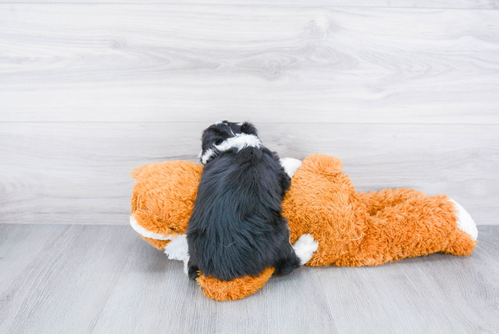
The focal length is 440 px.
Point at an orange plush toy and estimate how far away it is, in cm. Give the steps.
Pixel: (310, 215)
Edge pixels: (132, 210), (476, 228)
Apparent span = sqrt((476 - 132)^2 + (228 - 210)^2) = 344 px
True span ≈ 65.9 cm
Distance = focal length * true span / apparent span = 440 * 65.9 / 344 = 84.3 cm
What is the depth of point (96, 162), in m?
0.969
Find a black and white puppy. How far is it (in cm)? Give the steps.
Pixel: (241, 208)
Edge pixels: (230, 122), (249, 274)
Apparent span = sqrt((249 - 230)^2 + (274 - 122)^2) = 153 px
True span ≈ 25.8 cm
Distance = focal length * true span / apparent span = 440 * 25.8 / 153 = 74.2 cm
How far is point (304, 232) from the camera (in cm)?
82.9
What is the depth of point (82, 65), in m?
0.911
